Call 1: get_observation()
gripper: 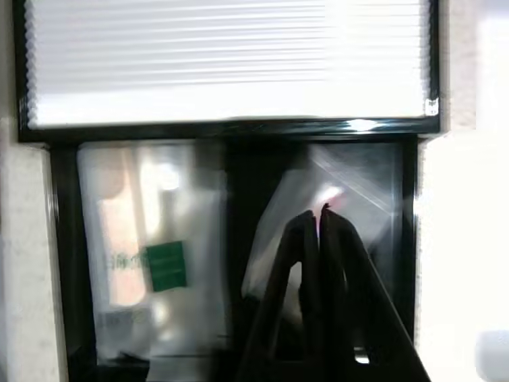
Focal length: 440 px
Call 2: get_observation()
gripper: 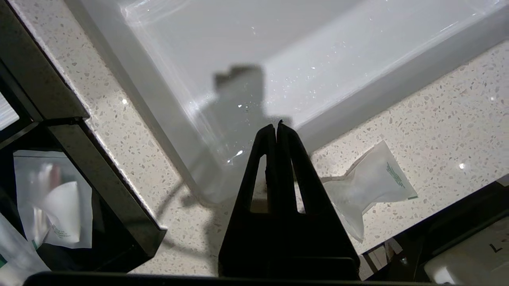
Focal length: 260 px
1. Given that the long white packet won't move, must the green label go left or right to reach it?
left
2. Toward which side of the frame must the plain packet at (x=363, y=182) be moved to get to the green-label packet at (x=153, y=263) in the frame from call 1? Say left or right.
left
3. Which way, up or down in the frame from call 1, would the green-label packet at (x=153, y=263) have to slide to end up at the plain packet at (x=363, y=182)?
up
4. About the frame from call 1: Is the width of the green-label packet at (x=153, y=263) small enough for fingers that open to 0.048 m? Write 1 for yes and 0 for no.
1
